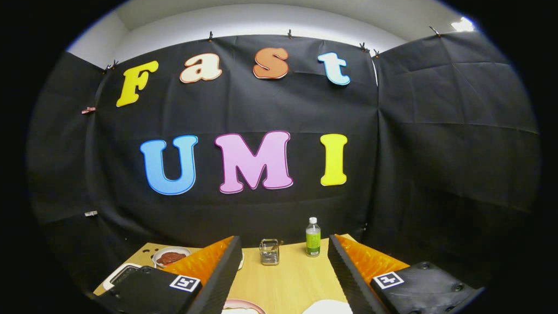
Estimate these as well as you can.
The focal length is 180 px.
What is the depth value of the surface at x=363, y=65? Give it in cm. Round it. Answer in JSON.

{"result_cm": 100}

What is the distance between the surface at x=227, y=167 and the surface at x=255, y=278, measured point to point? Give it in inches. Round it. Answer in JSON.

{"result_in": 23}

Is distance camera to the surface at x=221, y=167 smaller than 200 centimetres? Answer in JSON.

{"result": true}

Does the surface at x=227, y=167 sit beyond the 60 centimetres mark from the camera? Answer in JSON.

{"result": true}

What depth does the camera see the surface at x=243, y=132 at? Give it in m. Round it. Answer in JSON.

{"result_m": 0.85}

